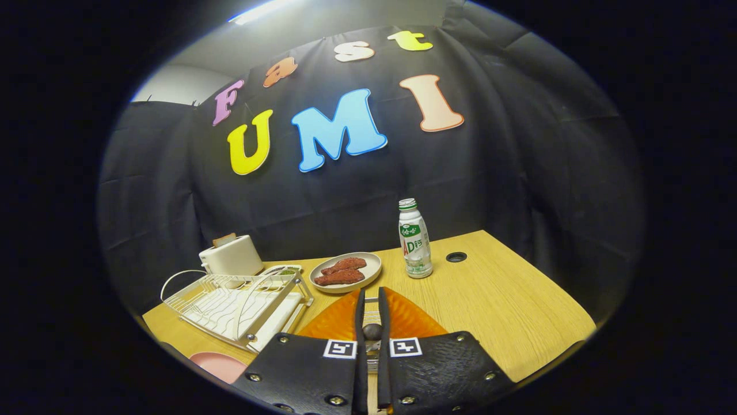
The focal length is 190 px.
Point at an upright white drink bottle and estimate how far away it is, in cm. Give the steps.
Location: (416, 239)
Edges: (399, 241), (427, 235)
Size in pixels = sqrt((427 - 399)^2 + (241 - 235)^2) = 29 px
Real size ≈ 6.2 cm
Depth = focal length * real size / size in pixels = 190 * 6.2 / 29 = 40.6 cm
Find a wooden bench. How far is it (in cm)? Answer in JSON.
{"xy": [507, 300], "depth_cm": 22.9}
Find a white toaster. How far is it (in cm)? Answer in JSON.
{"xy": [231, 256], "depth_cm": 49.6}
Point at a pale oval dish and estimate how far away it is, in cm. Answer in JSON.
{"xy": [368, 266], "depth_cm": 51.5}
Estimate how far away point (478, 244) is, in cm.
51.1
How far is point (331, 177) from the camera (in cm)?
65.6
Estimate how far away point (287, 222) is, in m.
0.71
